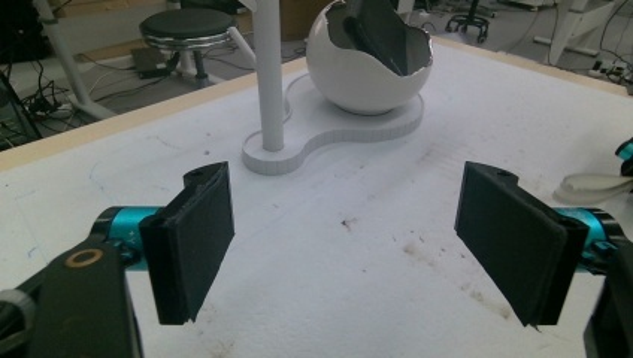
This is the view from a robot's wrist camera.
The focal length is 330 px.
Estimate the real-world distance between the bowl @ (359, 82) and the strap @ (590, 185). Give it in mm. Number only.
240

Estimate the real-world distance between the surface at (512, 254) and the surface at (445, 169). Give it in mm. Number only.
248

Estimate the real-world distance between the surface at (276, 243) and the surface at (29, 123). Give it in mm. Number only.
1570

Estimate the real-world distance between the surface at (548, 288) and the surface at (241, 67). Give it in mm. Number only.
2262

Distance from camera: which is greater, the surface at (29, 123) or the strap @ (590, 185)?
surface at (29, 123)

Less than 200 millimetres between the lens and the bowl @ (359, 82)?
no

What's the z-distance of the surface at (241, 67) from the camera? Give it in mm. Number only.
2129

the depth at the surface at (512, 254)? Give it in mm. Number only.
80

